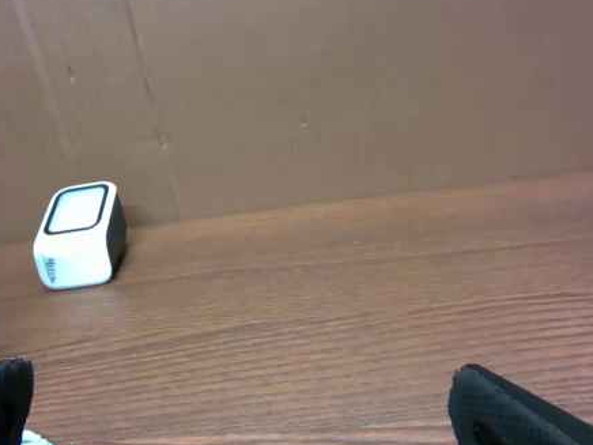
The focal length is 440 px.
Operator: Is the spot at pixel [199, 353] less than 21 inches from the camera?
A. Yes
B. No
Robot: A. Yes
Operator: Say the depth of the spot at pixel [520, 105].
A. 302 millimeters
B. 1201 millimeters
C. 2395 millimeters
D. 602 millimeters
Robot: D. 602 millimeters
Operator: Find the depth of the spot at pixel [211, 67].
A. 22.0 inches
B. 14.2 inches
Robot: A. 22.0 inches
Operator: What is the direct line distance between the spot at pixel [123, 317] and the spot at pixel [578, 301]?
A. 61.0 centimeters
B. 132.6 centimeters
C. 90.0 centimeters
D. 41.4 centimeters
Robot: D. 41.4 centimeters
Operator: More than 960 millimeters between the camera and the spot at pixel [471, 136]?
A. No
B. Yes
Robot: A. No
